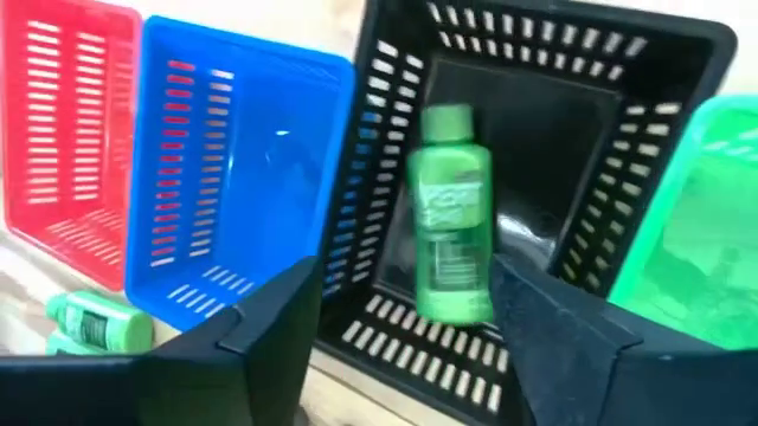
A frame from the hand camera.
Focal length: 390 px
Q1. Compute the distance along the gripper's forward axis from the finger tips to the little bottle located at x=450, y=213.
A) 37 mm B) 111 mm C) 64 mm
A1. C)

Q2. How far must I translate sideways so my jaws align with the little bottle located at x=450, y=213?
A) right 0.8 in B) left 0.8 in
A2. A)

